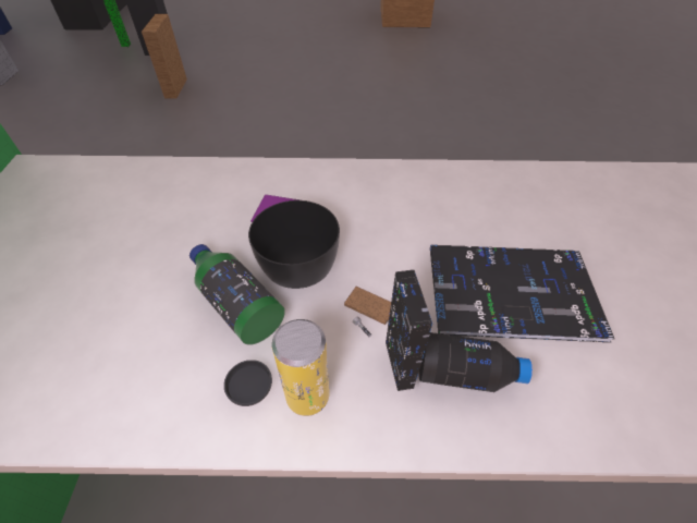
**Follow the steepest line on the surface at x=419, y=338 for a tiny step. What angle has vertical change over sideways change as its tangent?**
90°

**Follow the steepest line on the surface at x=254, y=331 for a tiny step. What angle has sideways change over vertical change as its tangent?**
0°

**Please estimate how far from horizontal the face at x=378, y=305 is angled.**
0°

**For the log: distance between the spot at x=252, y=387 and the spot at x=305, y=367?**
14.8 cm

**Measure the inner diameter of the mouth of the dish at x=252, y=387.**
5.4 cm

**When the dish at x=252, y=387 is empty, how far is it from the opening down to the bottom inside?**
0.9 cm

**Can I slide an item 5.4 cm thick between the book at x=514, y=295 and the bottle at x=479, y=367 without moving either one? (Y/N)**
N

